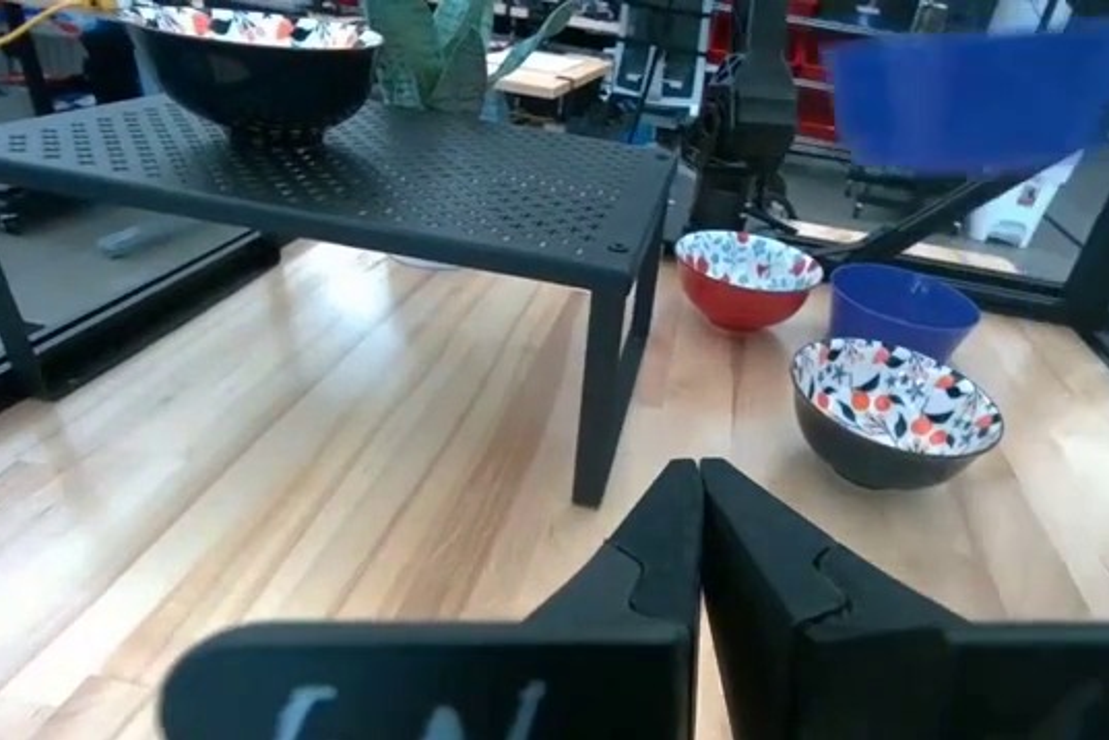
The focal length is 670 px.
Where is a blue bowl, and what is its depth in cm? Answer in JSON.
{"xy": [932, 311], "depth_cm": 54.2}
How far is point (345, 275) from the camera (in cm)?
53.2
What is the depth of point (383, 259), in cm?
56.8
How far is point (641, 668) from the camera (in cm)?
3.4
